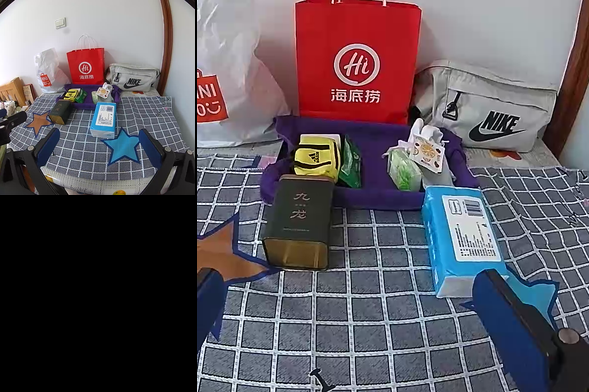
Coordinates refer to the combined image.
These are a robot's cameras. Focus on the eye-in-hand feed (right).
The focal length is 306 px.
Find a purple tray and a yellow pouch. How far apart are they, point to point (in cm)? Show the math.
Purple tray: pixel (379, 194), depth ≈ 45.8 cm
Yellow pouch: pixel (315, 154), depth ≈ 50.0 cm
Difference across the image ≈ 11.9 cm
Depth difference = 50.0 - 45.8 = 4.2 cm
Straight-line distance = √(difference across the image² + depth difference²) = √(11.9² + 4.2²) = 12.6 cm
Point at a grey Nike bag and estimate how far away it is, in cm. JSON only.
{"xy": [488, 108], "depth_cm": 58.2}
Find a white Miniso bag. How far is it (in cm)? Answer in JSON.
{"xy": [210, 73], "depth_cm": 44.5}
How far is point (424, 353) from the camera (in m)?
0.30
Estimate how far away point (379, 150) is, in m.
0.59
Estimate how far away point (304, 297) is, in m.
0.35
